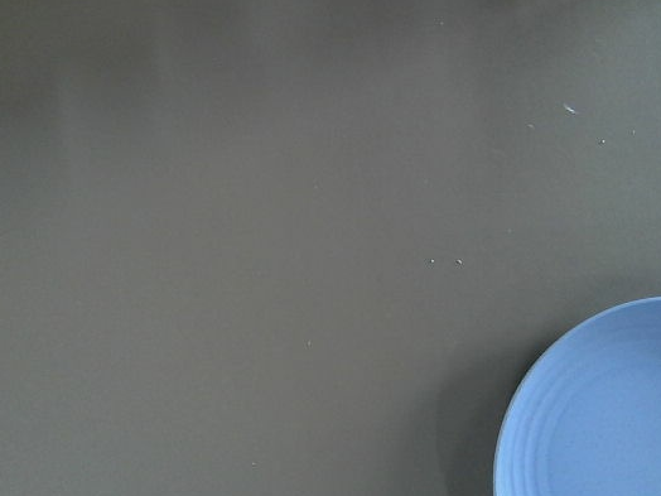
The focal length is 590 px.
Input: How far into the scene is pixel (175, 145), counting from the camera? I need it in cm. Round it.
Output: The range from the camera to pixel (175, 145) is 37 centimeters.
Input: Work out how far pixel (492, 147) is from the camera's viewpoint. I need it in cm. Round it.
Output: The camera sees pixel (492, 147) at a depth of 39 centimeters.
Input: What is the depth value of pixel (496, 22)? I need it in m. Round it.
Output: Pixel (496, 22) sits 0.39 meters from the camera.
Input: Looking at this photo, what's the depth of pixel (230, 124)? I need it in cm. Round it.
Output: The estimated depth of pixel (230, 124) from the camera is 37 centimeters.
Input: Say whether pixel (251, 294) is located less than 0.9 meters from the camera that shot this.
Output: yes
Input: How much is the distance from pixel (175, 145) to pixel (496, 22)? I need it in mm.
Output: Measured in 3D, the distance from pixel (175, 145) to pixel (496, 22) is 222 millimeters.
